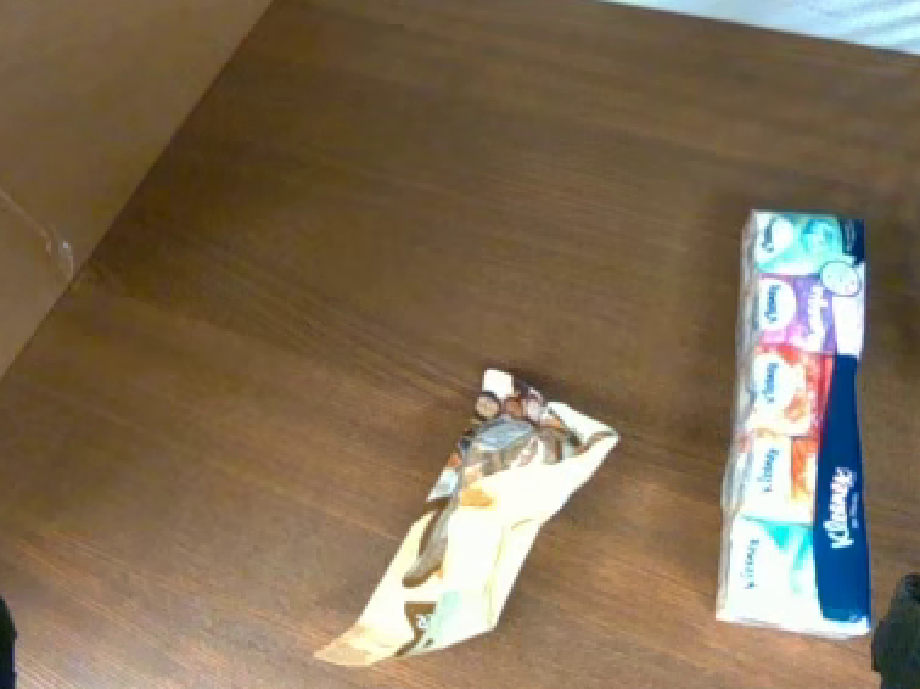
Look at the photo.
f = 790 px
Measured from the camera, the colourful tissue pack seen at (792, 551) is 43.1 cm away.
The real width of the colourful tissue pack seen at (792, 551) is roughly 6.9 cm.
